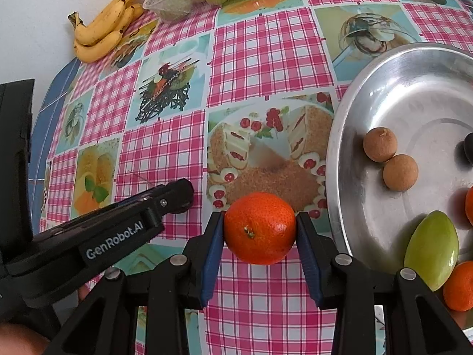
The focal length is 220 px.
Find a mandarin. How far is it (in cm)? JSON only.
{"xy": [261, 228], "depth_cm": 10.4}
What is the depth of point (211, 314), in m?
0.152
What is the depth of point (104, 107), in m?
0.285
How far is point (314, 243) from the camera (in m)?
0.091
